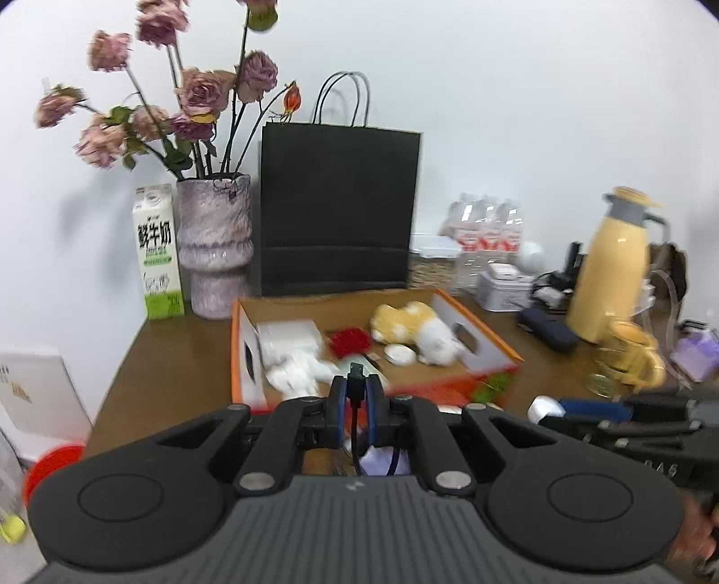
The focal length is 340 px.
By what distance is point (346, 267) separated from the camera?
562mm

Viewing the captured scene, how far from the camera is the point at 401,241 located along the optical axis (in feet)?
1.836

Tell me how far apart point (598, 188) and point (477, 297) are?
531 millimetres

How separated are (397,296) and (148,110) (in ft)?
1.600

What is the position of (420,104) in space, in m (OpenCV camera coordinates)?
(0.123, -0.381, 0.563)

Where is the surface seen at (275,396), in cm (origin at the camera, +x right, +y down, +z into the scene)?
(-9.8, 11.5, 38.3)

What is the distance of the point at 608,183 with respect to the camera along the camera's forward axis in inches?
28.86

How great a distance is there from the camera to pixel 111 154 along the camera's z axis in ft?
1.031

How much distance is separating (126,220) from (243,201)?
0.277 metres

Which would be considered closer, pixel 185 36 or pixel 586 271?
pixel 185 36

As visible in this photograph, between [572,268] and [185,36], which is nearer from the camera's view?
[185,36]

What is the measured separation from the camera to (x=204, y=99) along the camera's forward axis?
0.320 m

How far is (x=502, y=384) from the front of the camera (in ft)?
1.216

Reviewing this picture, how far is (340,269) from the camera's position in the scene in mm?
561

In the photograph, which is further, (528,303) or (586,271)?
(528,303)

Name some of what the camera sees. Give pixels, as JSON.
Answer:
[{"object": "black cable", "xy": [355, 382]}]

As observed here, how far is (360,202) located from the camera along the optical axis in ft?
1.704

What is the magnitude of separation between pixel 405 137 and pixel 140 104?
1.569 ft
